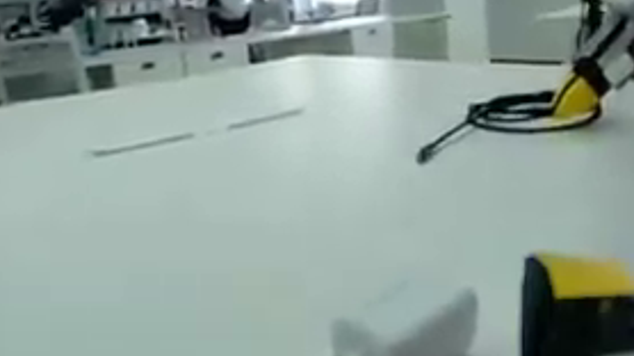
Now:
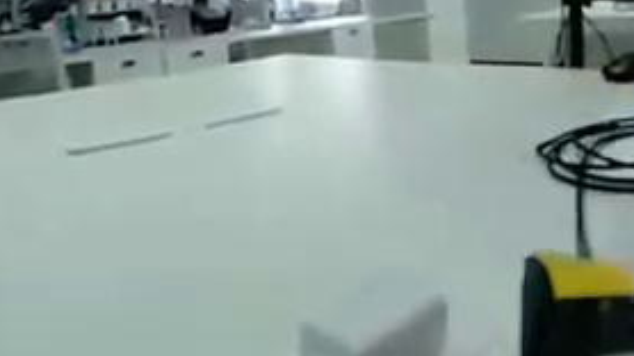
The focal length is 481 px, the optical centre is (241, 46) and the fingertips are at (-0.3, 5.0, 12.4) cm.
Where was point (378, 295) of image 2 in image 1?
[409, 290]
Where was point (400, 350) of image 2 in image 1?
[429, 344]
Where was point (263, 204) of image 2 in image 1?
[288, 203]
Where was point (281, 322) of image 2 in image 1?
[304, 322]
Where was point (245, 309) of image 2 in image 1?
[273, 307]
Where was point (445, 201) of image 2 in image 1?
[469, 199]
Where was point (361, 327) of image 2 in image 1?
[392, 322]
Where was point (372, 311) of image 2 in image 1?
[402, 306]
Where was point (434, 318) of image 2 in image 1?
[463, 312]
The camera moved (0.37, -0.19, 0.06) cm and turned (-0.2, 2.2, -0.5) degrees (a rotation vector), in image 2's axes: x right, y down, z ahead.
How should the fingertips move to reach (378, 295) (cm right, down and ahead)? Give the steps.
Match in image 1: (409, 290)
Lens distortion: too large to triangulate
Estimated depth ≈ 15.1 cm
Right of the camera ≈ 4.9 cm
Down from the camera ≈ 8.9 cm
From the fingertips = (right, down, depth) - fingertips = (4.9, 8.9, 15.1) - (-0.3, 5.0, 12.4) = (5.2, 3.9, 2.7) cm
Would the fingertips close on that exact spot? no
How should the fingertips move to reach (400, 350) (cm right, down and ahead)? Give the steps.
Match in image 1: (429, 344)
Lens distortion: too large to triangulate
Estimated depth ≈ 13.0 cm
Right of the camera ≈ 5.3 cm
Down from the camera ≈ 10.1 cm
From the fingertips = (right, down, depth) - fingertips = (5.3, 10.1, 13.0) - (-0.3, 5.0, 12.4) = (5.6, 5.1, 0.6) cm
Would the fingertips close on that exact spot? no
